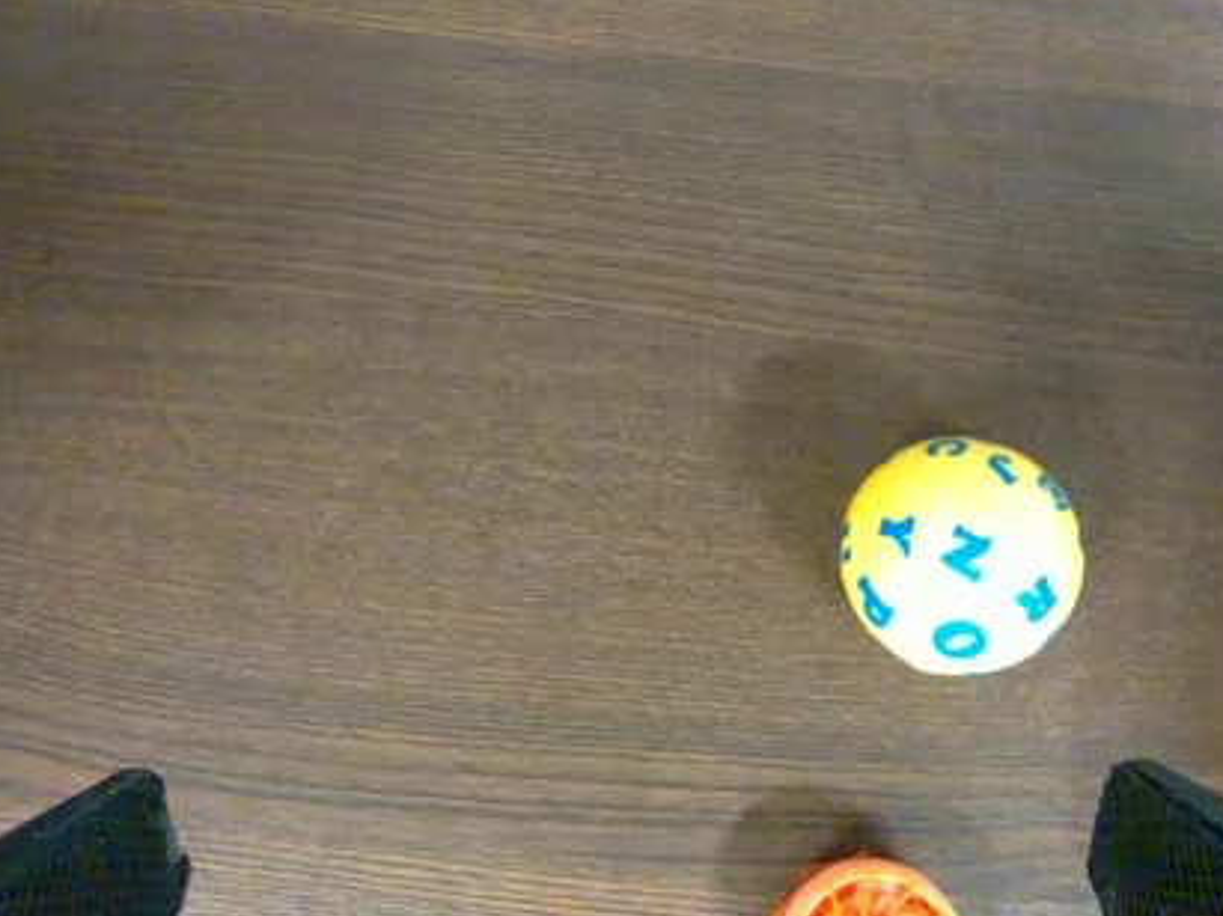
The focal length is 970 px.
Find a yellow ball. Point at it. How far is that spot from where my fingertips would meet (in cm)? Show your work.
Where the fingertips would meet: pixel (637, 819), depth ≈ 9.5 cm
Yellow ball: pixel (962, 560), depth ≈ 24.5 cm
Forward = object depth - fingertip depth = 24.5 - 9.5 = 15.0 cm
Right of the fingertips ≈ 8.1 cm
Down from the fingertips ≈ -1.3 cm
Total distance = √(forward² + right² + down²) = √(15.0² + 8.1² + (-1.3)²) = 17.1 cm
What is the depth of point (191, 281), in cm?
33.0
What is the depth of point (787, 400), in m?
0.321
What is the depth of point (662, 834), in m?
0.289
